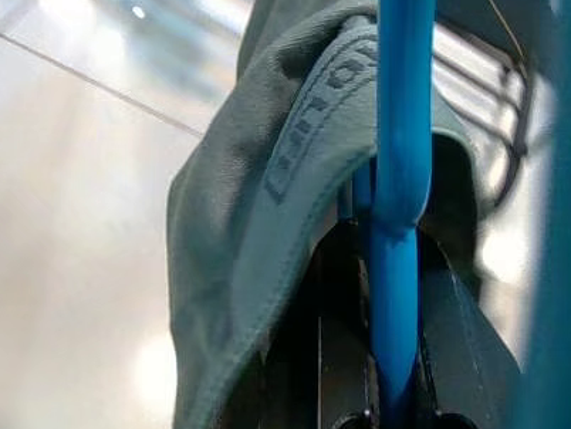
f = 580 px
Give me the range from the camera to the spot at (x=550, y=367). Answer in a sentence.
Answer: The depth of the spot at (x=550, y=367) is 6.3 centimetres.
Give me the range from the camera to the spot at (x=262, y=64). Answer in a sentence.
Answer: The depth of the spot at (x=262, y=64) is 12.9 centimetres.
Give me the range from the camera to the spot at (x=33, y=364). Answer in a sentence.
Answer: The depth of the spot at (x=33, y=364) is 70.4 centimetres.
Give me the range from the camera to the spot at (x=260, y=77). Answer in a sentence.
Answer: The depth of the spot at (x=260, y=77) is 12.8 centimetres.
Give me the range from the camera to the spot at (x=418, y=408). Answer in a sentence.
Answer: The depth of the spot at (x=418, y=408) is 6.8 centimetres.
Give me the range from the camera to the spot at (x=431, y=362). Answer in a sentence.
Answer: The depth of the spot at (x=431, y=362) is 6.8 centimetres.
